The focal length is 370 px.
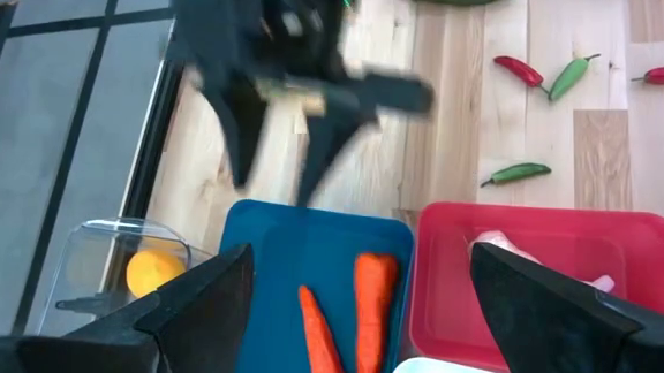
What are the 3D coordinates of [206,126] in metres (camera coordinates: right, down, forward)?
(-0.168, -0.080, 0.500)

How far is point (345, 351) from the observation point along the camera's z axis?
1.206 feet

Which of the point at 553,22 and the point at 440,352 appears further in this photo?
the point at 553,22

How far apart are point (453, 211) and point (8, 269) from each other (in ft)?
6.82

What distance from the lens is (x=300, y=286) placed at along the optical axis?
38.6 centimetres

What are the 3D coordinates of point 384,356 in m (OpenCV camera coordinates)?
(0.049, 0.159, 0.345)

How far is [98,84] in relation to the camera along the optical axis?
1824 millimetres

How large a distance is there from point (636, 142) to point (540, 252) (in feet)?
0.46

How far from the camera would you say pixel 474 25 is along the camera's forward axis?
17.16 inches

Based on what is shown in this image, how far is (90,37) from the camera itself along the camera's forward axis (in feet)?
6.38

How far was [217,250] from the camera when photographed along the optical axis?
17.37 inches

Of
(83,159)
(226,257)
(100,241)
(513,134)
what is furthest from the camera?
(83,159)

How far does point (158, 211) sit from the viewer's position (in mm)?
481

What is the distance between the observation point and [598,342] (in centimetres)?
6.2

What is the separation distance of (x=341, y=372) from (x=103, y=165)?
169.7 cm

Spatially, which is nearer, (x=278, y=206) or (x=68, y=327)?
(x=278, y=206)

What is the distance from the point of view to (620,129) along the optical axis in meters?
0.36

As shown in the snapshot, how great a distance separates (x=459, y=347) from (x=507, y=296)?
0.919 feet

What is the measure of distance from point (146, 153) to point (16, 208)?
177.3 cm

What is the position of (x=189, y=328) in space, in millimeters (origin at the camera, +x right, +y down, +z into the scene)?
(-26, 26, 68)

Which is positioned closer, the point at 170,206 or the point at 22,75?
the point at 170,206

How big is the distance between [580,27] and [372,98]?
342 millimetres

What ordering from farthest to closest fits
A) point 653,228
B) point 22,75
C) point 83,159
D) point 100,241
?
point 22,75, point 83,159, point 100,241, point 653,228
